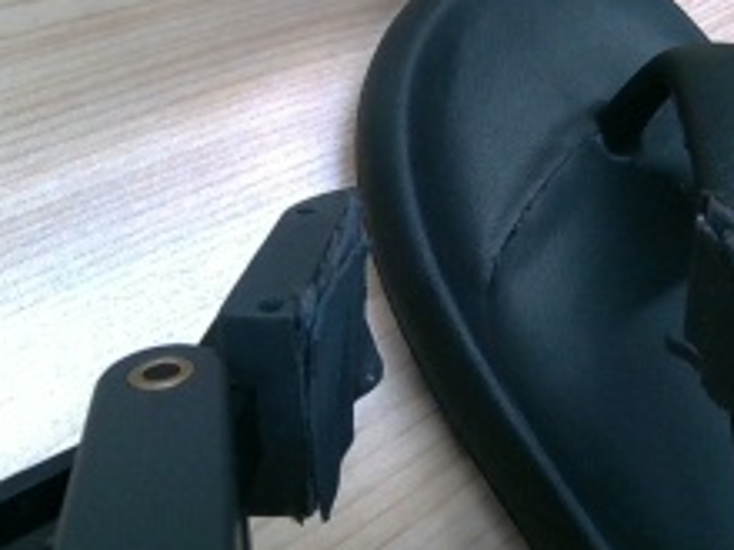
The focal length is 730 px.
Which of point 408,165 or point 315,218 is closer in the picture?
point 315,218

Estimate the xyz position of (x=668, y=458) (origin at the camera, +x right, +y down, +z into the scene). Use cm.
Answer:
(6.2, 3.8, 14.4)

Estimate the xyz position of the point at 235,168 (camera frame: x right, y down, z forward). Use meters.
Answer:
(-0.029, -0.024, 0.169)

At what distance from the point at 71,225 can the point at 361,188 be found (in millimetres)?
61

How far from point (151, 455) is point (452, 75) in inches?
4.90

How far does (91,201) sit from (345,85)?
0.06 metres

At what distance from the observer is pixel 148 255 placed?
0.16 m

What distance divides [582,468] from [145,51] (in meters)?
0.13

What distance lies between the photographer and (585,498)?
0.14m

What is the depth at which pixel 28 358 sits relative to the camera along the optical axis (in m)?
0.15

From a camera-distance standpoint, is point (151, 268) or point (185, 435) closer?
point (185, 435)

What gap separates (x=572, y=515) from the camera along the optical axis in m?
0.14

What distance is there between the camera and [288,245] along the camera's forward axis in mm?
91

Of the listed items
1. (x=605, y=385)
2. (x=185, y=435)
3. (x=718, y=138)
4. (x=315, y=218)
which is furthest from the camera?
(x=605, y=385)

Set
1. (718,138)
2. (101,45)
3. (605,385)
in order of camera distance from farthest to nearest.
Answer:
1. (101,45)
2. (605,385)
3. (718,138)

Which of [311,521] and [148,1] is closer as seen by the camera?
[311,521]

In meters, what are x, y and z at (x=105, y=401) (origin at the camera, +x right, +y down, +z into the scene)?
(-0.024, 0.012, 0.071)

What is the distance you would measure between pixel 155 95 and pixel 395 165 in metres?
0.06

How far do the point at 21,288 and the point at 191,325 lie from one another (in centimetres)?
3.3

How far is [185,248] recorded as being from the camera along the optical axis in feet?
0.53

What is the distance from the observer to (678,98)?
0.14m

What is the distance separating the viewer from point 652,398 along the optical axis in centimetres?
15.0

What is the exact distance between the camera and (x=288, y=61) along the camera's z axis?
0.18 m
